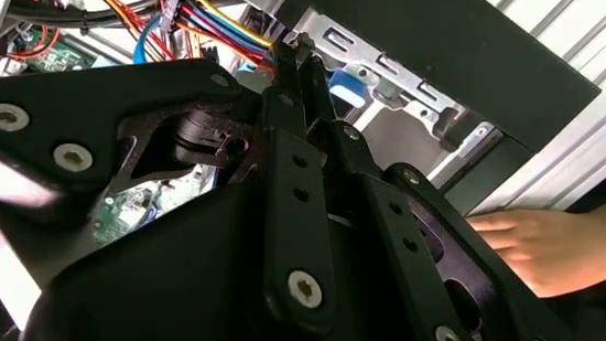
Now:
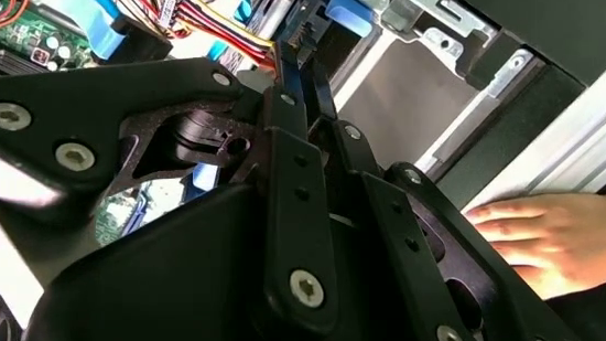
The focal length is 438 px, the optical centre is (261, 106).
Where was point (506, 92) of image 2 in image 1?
[472, 153]
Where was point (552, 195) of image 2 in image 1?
[525, 211]
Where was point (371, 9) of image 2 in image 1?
[365, 85]
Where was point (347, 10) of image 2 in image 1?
[345, 87]
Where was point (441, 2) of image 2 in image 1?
[421, 86]
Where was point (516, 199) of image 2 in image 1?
[492, 213]
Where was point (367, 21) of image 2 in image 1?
[361, 96]
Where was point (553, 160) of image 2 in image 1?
[526, 181]
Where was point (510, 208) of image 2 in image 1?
[486, 221]
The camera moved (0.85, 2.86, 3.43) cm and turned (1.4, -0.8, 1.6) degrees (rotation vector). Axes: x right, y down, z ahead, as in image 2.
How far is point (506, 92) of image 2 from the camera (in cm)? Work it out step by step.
Match in image 1: (472, 153)
Lens distortion: small
With the camera's turn undone = (472, 153) rotated by (-1.4, 0.8, -1.6) degrees = (482, 158)
Parallax in y = 158 − 92 = 66 px
Pixels from centre = 158 − 106 = 52 px
Depth = (focal length × move down − pixels from centre × move ahead) ÷ parallax = (438 × 2.86 − 52 × 3.43) ÷ 66 = (1252.68 − 178.36) ÷ 66 = 1074.32 ÷ 66 = 16.3 cm
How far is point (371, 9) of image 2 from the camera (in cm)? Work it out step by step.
Match in image 1: (365, 85)
Lens distortion: small
With the camera's turn undone = (365, 85) rotated by (-1.4, 0.8, -1.6) degrees = (371, 93)
Parallax in y = 93 − 9 = 84 px
Pixels from centre = 93 − 106 = -13 px
Depth = (focal length × move down − pixels from centre × move ahead) ÷ parallax = (438 × 2.86 − (-13) × 3.43) ÷ 84 = (1252.68 − (-44.59)) ÷ 84 = 1297.27 ÷ 84 = 15.4 cm
